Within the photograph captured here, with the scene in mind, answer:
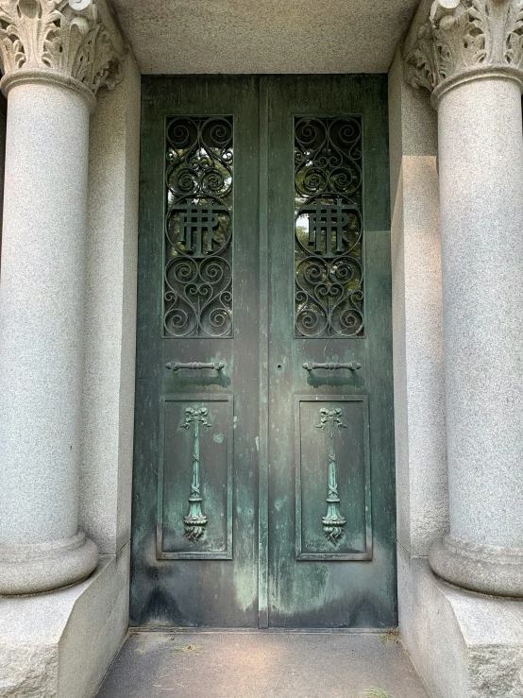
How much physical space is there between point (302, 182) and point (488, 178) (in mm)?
1611

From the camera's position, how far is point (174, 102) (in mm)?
4508

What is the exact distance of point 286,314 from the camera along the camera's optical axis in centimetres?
434

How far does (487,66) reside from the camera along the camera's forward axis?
3.36 m

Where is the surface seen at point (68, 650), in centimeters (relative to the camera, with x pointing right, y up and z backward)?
(-105, -163, -293)

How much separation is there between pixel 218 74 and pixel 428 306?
2.60m

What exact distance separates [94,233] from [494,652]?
3628mm

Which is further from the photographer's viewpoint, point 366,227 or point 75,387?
point 366,227

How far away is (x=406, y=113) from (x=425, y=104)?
6.7 inches

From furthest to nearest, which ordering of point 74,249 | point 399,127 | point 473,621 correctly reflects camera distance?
point 399,127
point 74,249
point 473,621

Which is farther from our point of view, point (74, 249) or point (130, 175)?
point (130, 175)

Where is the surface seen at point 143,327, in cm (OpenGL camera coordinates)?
(-94, 17, -435)

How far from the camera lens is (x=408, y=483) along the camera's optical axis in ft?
12.6

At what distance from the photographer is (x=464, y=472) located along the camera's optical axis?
3.25 meters

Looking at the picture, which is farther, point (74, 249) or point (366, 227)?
point (366, 227)

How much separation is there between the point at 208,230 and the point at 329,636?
3268 mm

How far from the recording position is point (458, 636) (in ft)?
9.52

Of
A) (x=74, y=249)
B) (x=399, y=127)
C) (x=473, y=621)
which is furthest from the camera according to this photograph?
(x=399, y=127)

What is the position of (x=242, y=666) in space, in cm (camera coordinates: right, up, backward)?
(-13, -212, -361)

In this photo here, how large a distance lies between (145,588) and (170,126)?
372 cm

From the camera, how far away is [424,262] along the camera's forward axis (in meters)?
3.95

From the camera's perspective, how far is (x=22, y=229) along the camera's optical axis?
326 cm

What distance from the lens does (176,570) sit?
4168 mm
